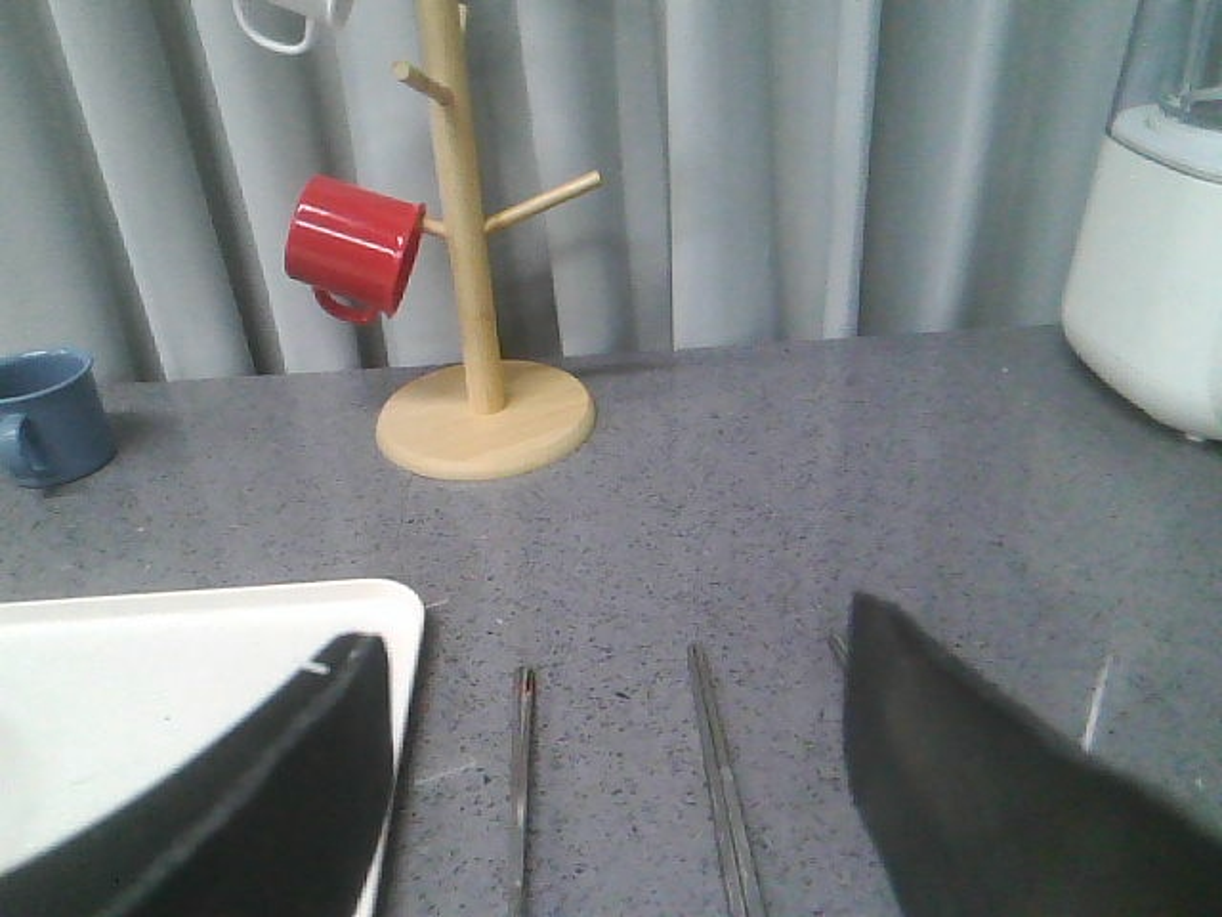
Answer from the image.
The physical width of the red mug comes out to 2.8 in.
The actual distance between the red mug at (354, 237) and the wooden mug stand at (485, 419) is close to 5.8 in.
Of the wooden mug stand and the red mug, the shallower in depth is the red mug.
